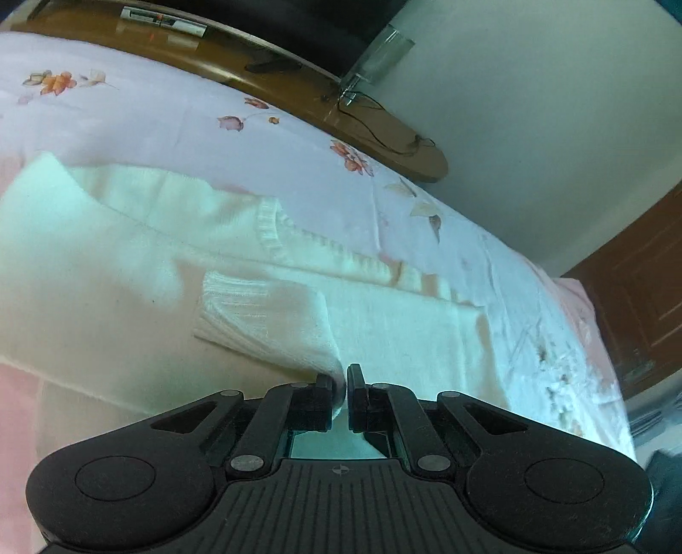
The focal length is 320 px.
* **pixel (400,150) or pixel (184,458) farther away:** Pixel (400,150).
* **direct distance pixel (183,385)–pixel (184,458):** 98mm.
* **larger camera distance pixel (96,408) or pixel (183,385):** Pixel (183,385).
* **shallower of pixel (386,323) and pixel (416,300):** Pixel (386,323).
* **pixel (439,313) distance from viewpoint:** 308mm.
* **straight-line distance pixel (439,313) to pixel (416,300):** 31mm.
